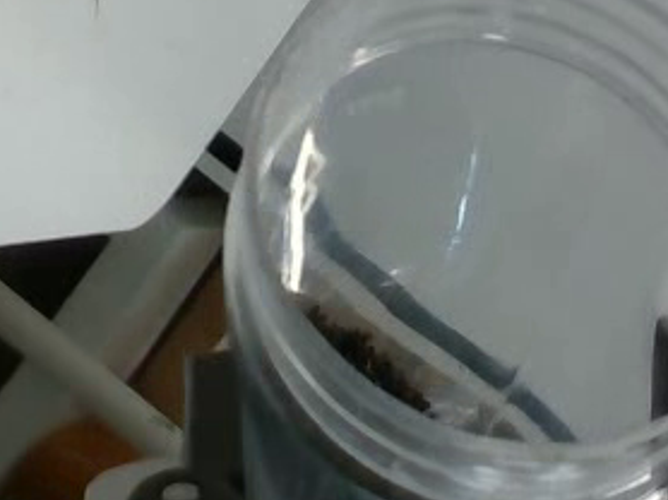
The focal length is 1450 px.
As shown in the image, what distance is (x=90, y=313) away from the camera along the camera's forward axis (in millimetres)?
1328

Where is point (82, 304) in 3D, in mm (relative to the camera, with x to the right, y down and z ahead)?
(-232, 50, 1329)

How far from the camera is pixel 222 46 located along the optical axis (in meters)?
0.799

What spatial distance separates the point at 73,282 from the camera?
1352mm

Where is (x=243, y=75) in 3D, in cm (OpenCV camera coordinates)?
(-5.3, -10.4, 85.8)

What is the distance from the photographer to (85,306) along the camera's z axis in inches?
52.29

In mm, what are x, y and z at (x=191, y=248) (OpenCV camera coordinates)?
(-134, -1, 1352)

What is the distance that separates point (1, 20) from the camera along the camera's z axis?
1.872ft

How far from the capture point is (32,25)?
0.595 metres

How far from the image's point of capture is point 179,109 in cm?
80.8

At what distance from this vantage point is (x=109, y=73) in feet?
2.287

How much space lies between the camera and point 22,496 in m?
1.353
